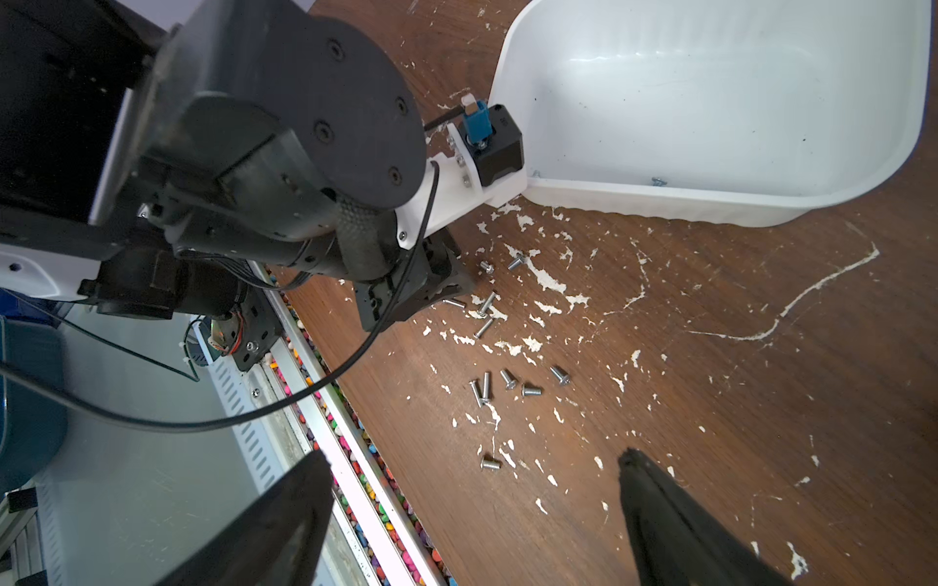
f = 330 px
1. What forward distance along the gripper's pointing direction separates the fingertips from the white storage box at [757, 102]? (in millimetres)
222 mm.
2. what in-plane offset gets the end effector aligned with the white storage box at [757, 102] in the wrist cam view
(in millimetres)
217 mm right / 92 mm up.
